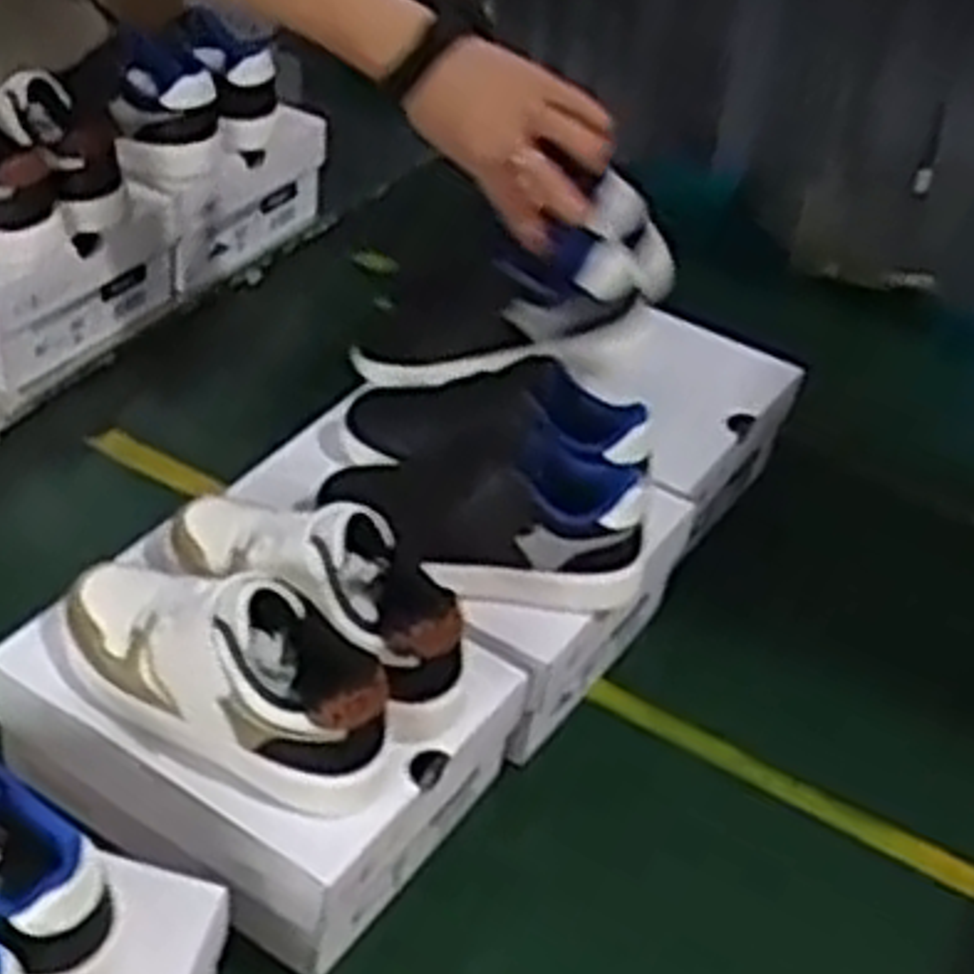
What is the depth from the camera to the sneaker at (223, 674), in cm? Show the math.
Edges: (67, 591), (387, 764)
Real size parallel to the image plane ≈ 18.7 cm
Size in the image = √((387 − 67)² + (764 − 591)²) = 364 px
Focal length ≈ 1510 px
Distance = focal length × real size ÷ size in the image = 1510 × 18.7 ÷ 364 = 77.6 cm
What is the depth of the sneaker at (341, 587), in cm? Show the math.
Edges: (178, 509), (456, 704)
Real size parallel to the image plane ≈ 18.5 cm
Size in the image = √((456 − 178)² + (704 − 509)²) = 340 px
Distance = focal length × real size ÷ size in the image = 1510 × 18.5 ÷ 340 = 82.2 cm
